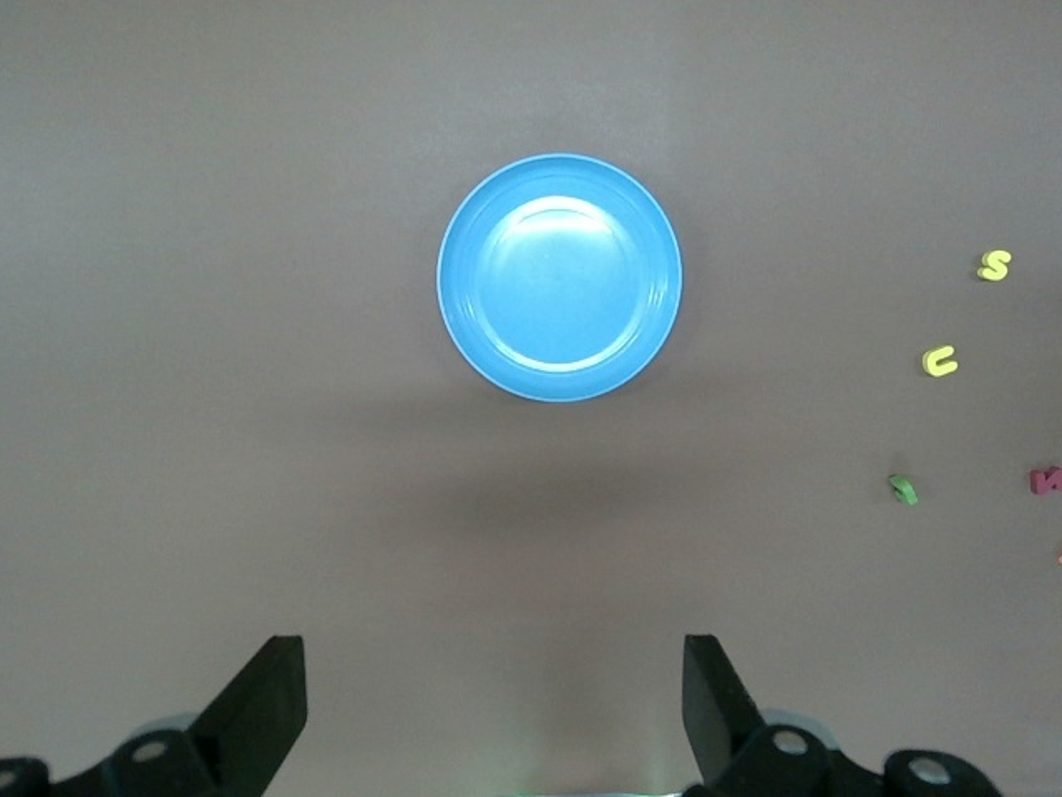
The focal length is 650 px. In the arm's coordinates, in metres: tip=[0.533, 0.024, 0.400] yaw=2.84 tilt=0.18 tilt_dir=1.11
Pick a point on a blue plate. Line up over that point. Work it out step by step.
Blue plate: at (558, 256)
Where the gripper would land: (536, 357)
Error right in the image ≈ 0.019 m
Error up in the image ≈ 0.083 m
Image right, in the arm's axes = (cos(yaw), sin(yaw)) = (cos(2.84), sin(2.84)) = (-0.955, 0.297)
Image up, in the arm's axes = (-sin(yaw), cos(yaw)) = (-0.297, -0.955)
Move = error right · image right + error up · image up = 0.019 · (-0.955, 0.297) + 0.083 · (-0.297, -0.955) = (-0.043, -0.074) m
New position = tip + move = (0.533, 0.024) + (-0.043, -0.074) = (0.490, -0.050) m
Length of the move = √((-0.043)² + (-0.074)²) = 0.086 m
Lined up before the move (within 0.02 m)? 0.086 ≥ 0.02, so no
